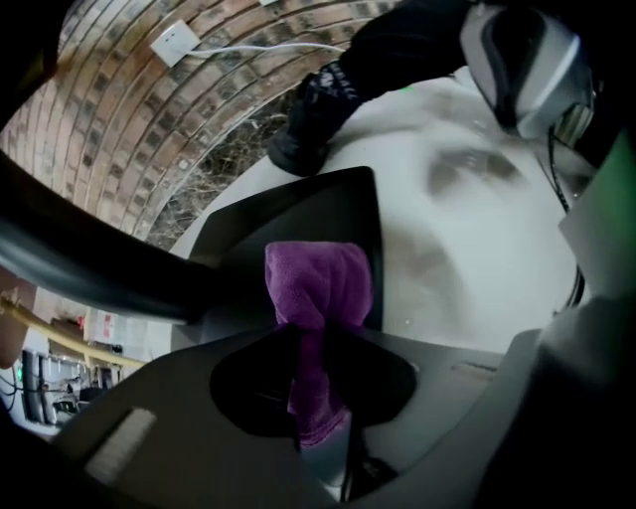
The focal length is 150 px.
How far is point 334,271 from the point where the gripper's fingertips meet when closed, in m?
0.039

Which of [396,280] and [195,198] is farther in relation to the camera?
[195,198]

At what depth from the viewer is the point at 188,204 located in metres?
0.408

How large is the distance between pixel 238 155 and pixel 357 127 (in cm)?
32.9

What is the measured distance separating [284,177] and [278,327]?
29.4 cm

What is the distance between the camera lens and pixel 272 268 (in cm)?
10.5

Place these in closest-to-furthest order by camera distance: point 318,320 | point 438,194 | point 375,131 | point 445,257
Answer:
point 318,320
point 445,257
point 438,194
point 375,131

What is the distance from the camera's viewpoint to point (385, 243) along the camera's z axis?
15.8 cm

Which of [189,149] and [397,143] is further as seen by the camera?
[189,149]

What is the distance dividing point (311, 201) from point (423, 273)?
0.159m

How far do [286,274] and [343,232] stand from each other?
0.085m

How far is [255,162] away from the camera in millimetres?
398

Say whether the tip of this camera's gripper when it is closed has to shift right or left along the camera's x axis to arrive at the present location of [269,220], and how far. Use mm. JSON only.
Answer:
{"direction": "left", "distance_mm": 72}

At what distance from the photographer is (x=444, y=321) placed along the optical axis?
104mm

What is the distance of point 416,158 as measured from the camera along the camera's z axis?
7.14 inches

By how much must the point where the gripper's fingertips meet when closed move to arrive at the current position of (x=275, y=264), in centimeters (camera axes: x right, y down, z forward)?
(-3.6, -4.4, -0.5)

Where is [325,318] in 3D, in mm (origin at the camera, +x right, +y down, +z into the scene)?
(8, 49, 104)

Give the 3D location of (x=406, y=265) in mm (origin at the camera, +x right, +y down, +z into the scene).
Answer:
(95, 14, 139)

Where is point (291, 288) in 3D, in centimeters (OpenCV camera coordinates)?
(-1.6, 2.5, 10.0)

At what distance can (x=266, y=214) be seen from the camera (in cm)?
21.9

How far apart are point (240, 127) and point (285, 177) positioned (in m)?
0.219

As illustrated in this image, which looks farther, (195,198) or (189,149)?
(195,198)

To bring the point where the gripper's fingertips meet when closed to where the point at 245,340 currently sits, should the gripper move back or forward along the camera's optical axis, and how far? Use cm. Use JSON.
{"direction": "back", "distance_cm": 4.2}

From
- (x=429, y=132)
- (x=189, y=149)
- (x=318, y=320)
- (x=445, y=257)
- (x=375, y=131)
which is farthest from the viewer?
(x=189, y=149)

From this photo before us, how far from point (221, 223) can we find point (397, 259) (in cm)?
30.8

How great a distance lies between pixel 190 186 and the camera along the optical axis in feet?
1.211

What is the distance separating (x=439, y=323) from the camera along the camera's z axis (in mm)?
106
